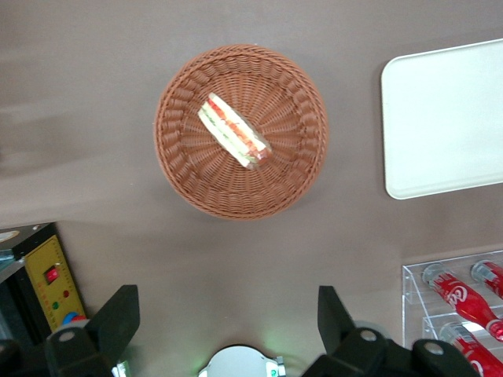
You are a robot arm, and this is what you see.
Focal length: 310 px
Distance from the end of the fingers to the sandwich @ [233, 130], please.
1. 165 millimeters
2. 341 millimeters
2
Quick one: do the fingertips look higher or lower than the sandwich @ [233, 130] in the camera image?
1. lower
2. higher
1
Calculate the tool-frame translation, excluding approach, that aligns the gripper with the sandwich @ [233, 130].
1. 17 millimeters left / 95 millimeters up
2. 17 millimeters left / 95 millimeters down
1
